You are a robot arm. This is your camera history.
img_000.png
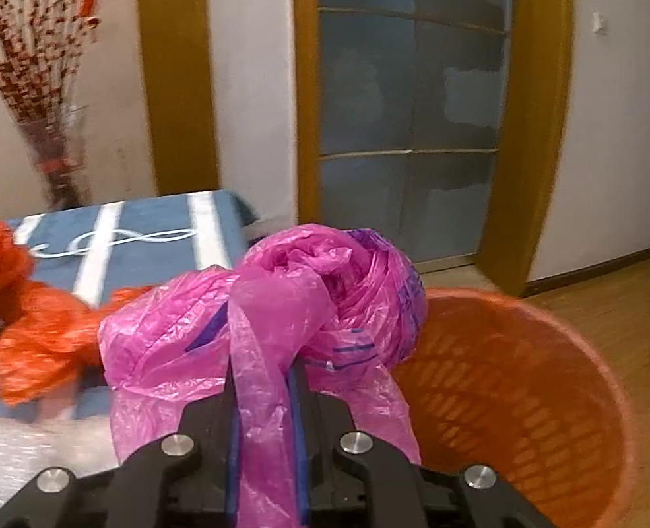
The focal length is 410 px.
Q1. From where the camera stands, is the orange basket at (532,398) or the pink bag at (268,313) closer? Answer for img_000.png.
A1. The pink bag.

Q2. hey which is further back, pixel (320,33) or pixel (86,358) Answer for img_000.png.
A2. Pixel (320,33).

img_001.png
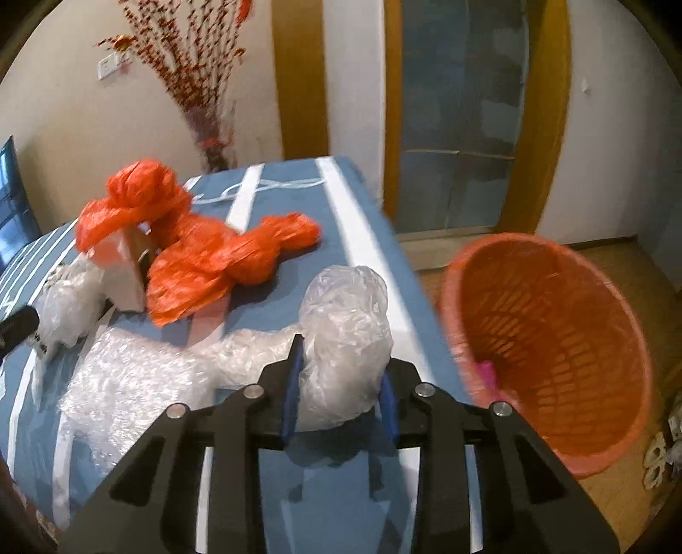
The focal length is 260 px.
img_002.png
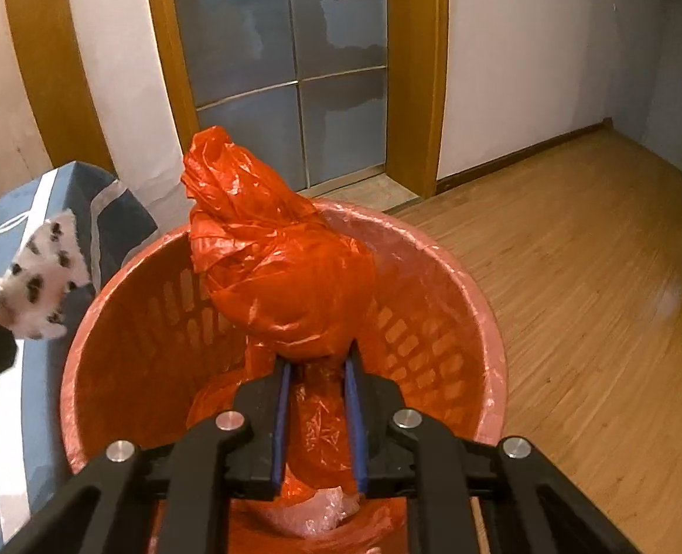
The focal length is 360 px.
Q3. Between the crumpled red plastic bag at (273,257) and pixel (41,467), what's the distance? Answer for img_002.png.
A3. 17.7cm.

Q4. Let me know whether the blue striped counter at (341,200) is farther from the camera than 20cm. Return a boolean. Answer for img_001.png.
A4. True

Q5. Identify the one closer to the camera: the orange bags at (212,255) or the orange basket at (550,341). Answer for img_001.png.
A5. The orange bags.

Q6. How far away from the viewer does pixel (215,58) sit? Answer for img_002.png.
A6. 101.3cm.

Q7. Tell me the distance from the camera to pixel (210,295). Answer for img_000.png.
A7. 13.1cm.

